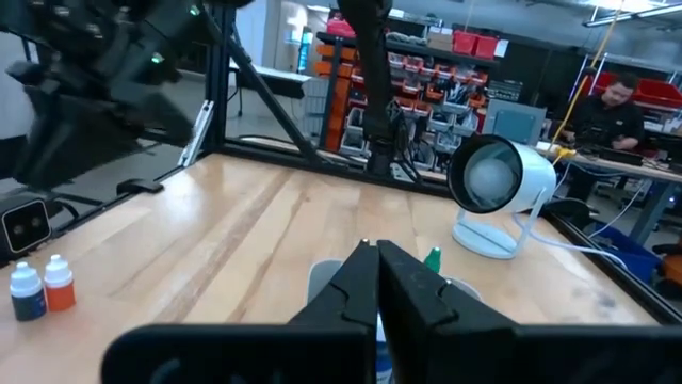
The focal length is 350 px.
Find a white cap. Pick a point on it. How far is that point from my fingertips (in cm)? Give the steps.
Where the fingertips would meet: pixel (376, 253), depth ≈ 10.9 cm
White cap: pixel (25, 278), depth ≈ 26.2 cm
Ahead = object depth - fingertip depth = 26.2 - 10.9 = 15.3 cm
Right of the fingertips ≈ -25.3 cm
Down from the fingertips ≈ 4.6 cm
Straight-line distance = √(ahead² + right² + down²) = √(15.3² + (-25.3)² + 4.6²) = 29.9 cm
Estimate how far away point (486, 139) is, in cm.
48.5
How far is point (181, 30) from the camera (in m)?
0.300
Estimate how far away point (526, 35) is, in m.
3.936
